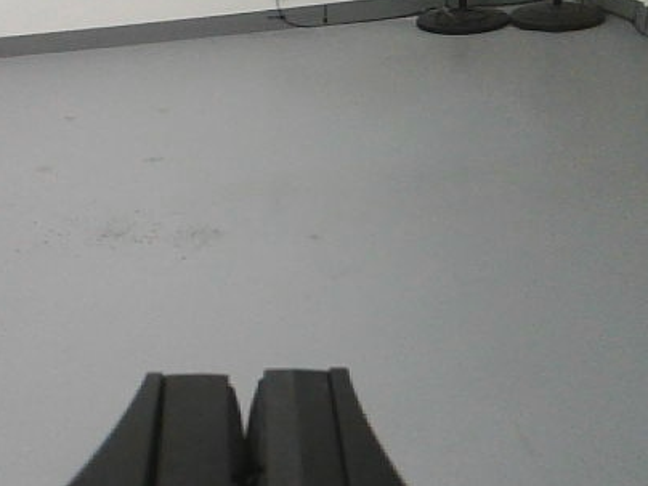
pixel (583,475) distance from lens	1.3 m.
pixel (318,113) depth value	2.7 m.
pixel (498,157) compared to pixel (634,95), nearer	Pixel (498,157).
